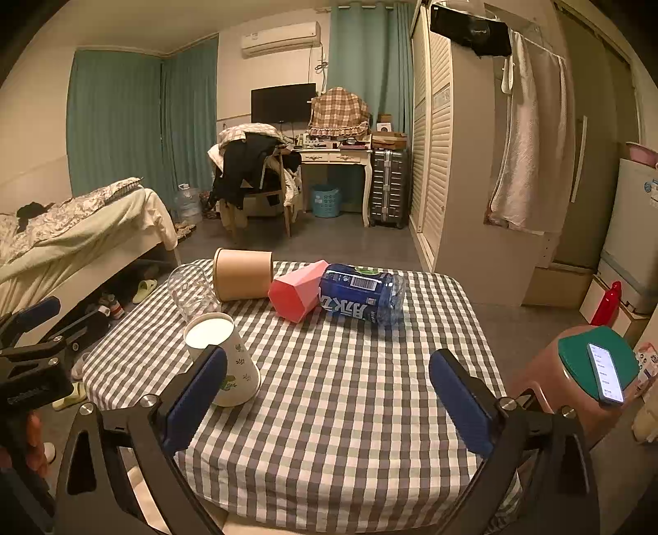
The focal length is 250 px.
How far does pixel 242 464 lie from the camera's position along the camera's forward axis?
0.17 meters

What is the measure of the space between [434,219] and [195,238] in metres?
1.97

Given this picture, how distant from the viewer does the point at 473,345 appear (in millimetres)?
288

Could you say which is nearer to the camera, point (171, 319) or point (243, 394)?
point (243, 394)

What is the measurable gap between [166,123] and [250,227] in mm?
2299

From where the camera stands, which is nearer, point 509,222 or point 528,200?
point 528,200

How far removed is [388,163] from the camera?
6.456 feet

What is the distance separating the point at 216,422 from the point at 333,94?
2682mm

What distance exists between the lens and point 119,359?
0.26 meters

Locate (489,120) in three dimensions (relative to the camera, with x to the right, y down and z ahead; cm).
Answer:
(69.1, -66.9, 77.2)

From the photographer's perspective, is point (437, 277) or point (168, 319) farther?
point (437, 277)

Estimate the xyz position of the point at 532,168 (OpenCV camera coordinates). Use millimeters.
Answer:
(880, -464, 752)

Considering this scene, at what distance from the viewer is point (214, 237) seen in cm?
209.3

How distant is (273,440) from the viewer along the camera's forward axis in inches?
7.63

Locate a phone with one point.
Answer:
(606,374)

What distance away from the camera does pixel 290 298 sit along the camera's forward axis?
0.33m

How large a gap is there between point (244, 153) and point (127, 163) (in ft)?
7.30

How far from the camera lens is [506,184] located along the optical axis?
871 millimetres
